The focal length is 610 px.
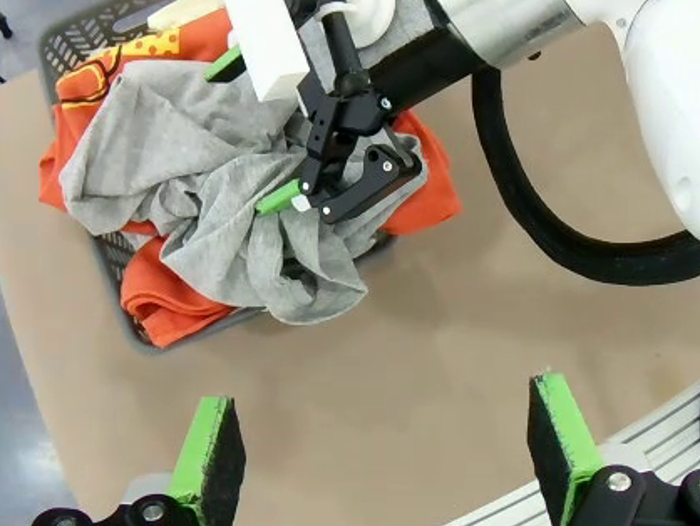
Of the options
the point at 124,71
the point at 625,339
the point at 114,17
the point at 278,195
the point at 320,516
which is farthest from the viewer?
the point at 625,339

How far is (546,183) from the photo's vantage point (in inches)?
23.46

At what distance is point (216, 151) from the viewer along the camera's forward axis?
38.9 cm

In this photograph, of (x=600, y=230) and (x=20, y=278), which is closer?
(x=20, y=278)

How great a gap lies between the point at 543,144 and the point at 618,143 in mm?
92

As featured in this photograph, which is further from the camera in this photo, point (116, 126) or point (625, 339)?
point (625, 339)

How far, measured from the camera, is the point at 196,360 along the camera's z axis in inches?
21.79

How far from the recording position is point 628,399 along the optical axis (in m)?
0.57

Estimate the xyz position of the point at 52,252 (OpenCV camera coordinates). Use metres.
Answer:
(-0.296, -0.007, 0.557)

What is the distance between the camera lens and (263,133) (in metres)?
0.41

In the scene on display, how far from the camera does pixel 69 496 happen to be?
4.373 ft

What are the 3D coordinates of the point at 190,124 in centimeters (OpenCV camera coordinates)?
(-10.7, -9.1, 38.7)

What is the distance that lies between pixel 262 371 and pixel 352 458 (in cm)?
11.7

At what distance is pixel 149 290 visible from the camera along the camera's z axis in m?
0.42

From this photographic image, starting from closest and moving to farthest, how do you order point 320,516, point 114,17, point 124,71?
point 124,71
point 114,17
point 320,516

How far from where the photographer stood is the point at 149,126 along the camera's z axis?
0.39 m

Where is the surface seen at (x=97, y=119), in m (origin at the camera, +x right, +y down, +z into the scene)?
(-0.166, -0.092, 0.369)

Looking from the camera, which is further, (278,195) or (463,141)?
(463,141)

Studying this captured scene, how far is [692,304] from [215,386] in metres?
0.50

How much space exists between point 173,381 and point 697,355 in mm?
544

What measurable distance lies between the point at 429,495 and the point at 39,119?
549 mm

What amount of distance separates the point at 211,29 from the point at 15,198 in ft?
1.01

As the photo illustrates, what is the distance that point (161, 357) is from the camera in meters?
0.55
